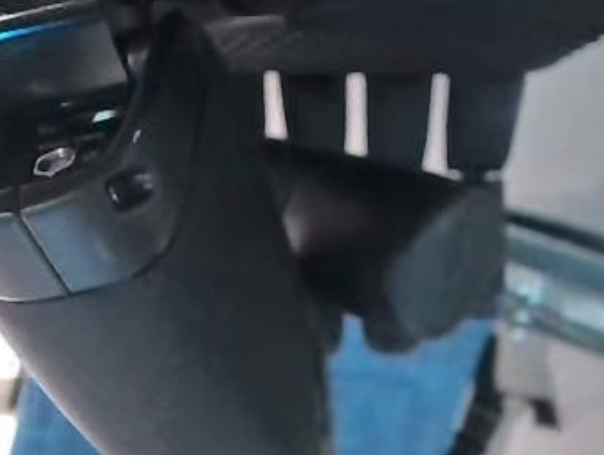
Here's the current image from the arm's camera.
Question: From this vantage point, how far off is point (x=273, y=9)?
Answer: around 2.7 in

Question: How far does point (x=251, y=208) lie from the point of view of this shot?
Answer: around 2.8 in

Question: So which is further, point (x=305, y=222) or point (x=220, y=414)?
Answer: point (x=305, y=222)

Question: Distance, point (x=305, y=222) to point (x=273, y=9)?
Answer: around 1.7 in

Question: Depth estimate for point (x=311, y=452), please.
Answer: around 3.5 in

Question: For this image, determine the depth of point (x=430, y=62).
Answer: around 3.3 in

Question: How far away from the viewer does point (x=330, y=62) sit?
Answer: around 3.3 in

